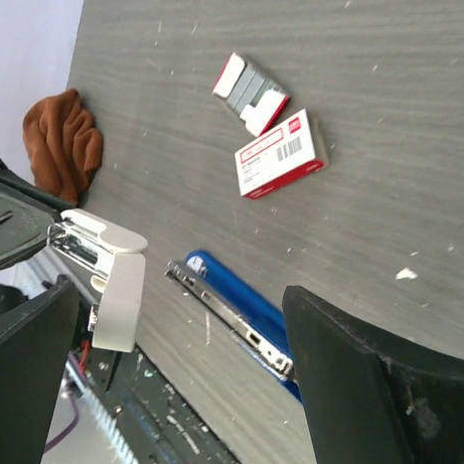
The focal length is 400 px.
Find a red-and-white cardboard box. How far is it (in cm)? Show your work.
Location: (287, 153)
Edges: (238, 173), (321, 135)
Apparent size = sqrt((321 - 238)^2 + (173 - 135)^2) = 91 px
Physical size: about 6.8 cm
Distance from the camera = focal length * physical size / apparent size = 400 * 6.8 / 91 = 29.9 cm
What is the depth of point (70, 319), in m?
0.143
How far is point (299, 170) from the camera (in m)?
0.273
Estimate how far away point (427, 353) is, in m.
0.081
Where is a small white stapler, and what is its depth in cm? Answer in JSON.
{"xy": [106, 249], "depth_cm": 19.9}
